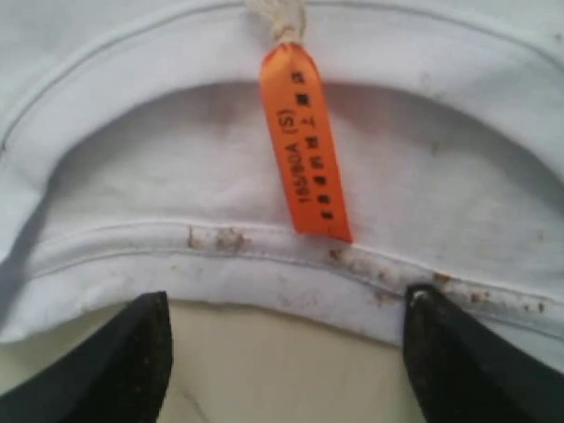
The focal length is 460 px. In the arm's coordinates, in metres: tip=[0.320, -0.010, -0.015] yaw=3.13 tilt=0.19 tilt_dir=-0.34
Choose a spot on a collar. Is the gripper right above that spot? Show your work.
Collar: at (263, 269)
Going straight down, the gripper lands at: (292, 307)
Offset right in the image ≈ -0.008 m
Offset up in the image ≈ 0.011 m
Image right, in the arm's axes = (cos(yaw), sin(yaw)) = (cos(3.13), sin(3.13)) = (-1.000, 0.012)
Image up, in the arm's axes = (-sin(yaw), cos(yaw)) = (-0.012, -1.000)
Move = offset right × image right + offset up × image up = -0.008 × (-1.000, 0.012) + 0.011 × (-0.012, -1.000) = (0.008, -0.011) m
Goal = tip + move = (0.320, -0.010) + (0.008, -0.011) = (0.328, -0.021) m
Length of the move = √(0.008² + (-0.011)²) = 0.014 m
Lined up (within 0.02 m)? 0.014 < 0.02, so yes
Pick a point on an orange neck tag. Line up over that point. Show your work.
Orange neck tag: at (305, 138)
Going straight down, the gripper lands at: (292, 307)
Offset right in the image ≈ 0.004 m
Offset up in the image ≈ 0.049 m
Image right, in the arm's axes = (cos(yaw), sin(yaw)) = (cos(3.13), sin(3.13)) = (-1.000, 0.012)
Image up, in the arm's axes = (-sin(yaw), cos(yaw)) = (-0.012, -1.000)
Move = offset right × image right + offset up × image up = 0.004 × (-1.000, 0.012) + 0.049 × (-0.012, -1.000) = (-0.005, -0.049) m
Goal = tip + move = (0.320, -0.010) + (-0.005, -0.049) = (0.315, -0.059) m
Length of the move = √((-0.005)² + (-0.049)²) = 0.049 m
Lined up already (within 0.02 m)? 0.049 ≥ 0.02, so no
